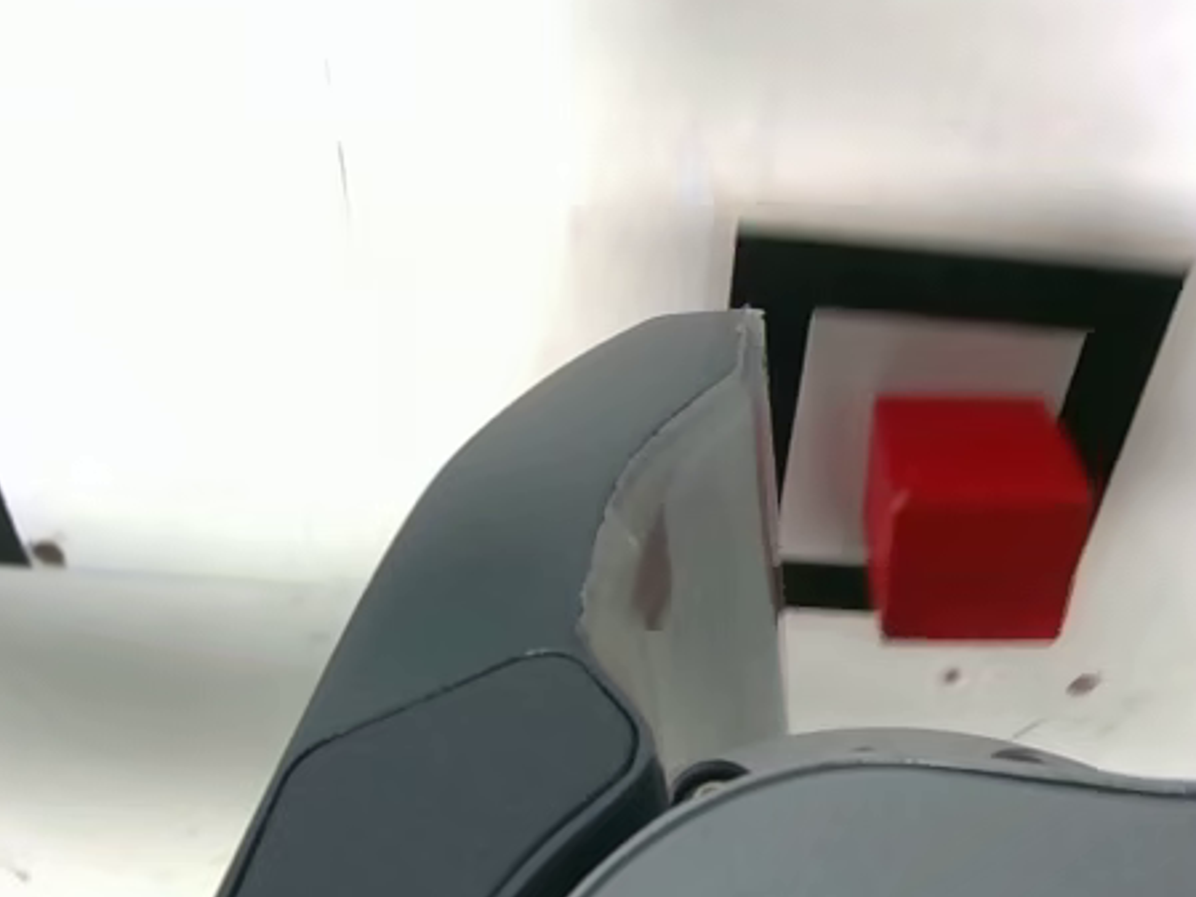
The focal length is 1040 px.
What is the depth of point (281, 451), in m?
0.24
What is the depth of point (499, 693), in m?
0.07
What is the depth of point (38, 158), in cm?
20.3
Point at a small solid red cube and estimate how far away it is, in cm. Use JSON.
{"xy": [978, 499], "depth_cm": 20.9}
